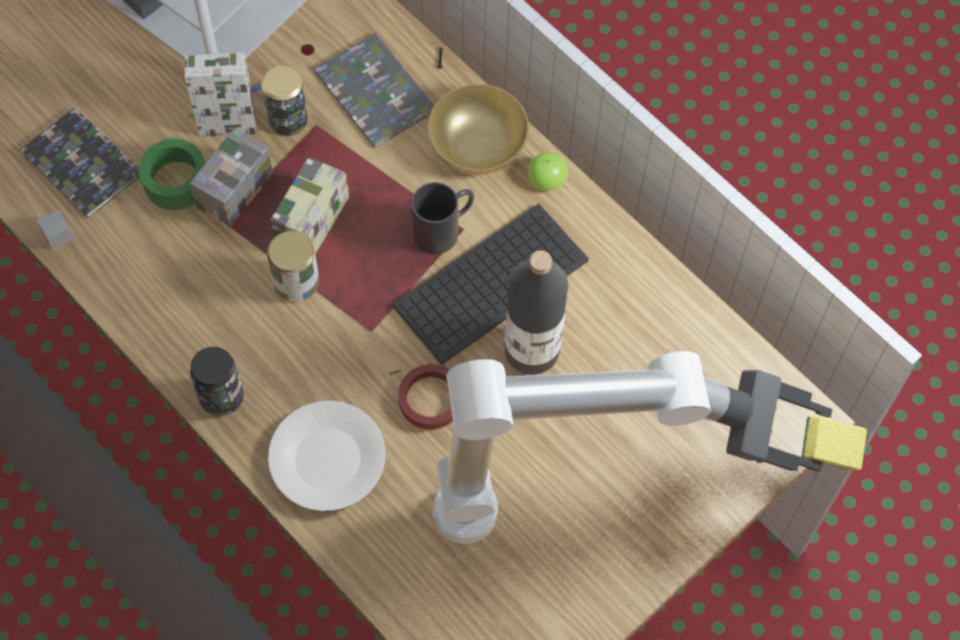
- Euclidean the box at pixel column 231, row 177–the bowl at pixel column 478, row 128: 0.4m
- the mug at pixel column 437, row 216 distance from lens: 2.9m
- range to the box at pixel column 231, row 177: 2.8m
- the bowl at pixel column 478, row 128 depth: 2.9m
- distance camera to point column 88, row 98: 3.0m
- closer to camera (point column 492, row 287 vs point column 925, row 428): point column 492, row 287
